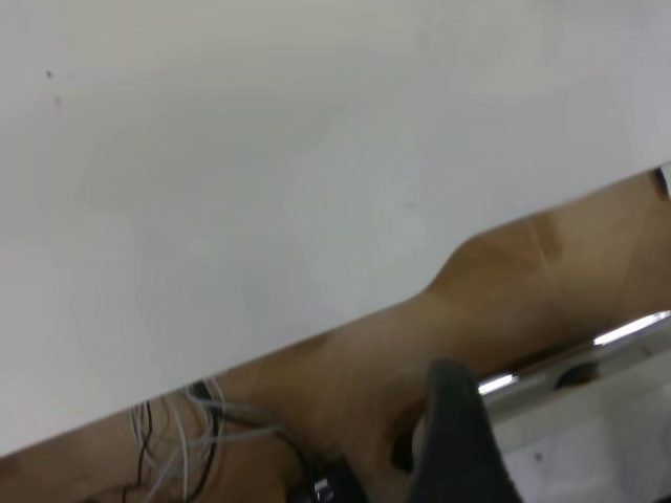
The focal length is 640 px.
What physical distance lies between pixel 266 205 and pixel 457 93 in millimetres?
156

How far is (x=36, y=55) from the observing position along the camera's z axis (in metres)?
0.449

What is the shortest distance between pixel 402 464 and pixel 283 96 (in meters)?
1.024

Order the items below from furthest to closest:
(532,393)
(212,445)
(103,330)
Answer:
1. (212,445)
2. (532,393)
3. (103,330)

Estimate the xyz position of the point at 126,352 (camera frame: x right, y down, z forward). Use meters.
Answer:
(-0.144, 0.063, 0.431)

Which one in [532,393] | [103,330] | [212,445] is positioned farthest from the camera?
[212,445]

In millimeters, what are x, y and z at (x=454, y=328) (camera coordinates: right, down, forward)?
(233, 145, 1341)

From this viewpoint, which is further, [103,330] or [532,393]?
[532,393]

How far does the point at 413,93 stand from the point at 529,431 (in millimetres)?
445

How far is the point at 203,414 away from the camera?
4.275 ft

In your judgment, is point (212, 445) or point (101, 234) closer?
point (101, 234)

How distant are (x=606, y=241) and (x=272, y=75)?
1.106 metres

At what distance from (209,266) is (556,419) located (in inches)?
18.74

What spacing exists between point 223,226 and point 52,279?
118mm

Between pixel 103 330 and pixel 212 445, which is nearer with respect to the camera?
pixel 103 330

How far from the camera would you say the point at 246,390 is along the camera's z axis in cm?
131.2

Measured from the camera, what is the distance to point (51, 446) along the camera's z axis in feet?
4.216

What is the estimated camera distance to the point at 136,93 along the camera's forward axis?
44.8 cm

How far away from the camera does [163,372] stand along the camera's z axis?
0.430 m

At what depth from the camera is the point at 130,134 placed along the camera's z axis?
445 millimetres

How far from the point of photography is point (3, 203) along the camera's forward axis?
0.438 m

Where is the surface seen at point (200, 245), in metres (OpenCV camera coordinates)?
(-0.097, -0.009, 0.439)

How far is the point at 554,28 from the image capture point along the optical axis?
46.2 cm
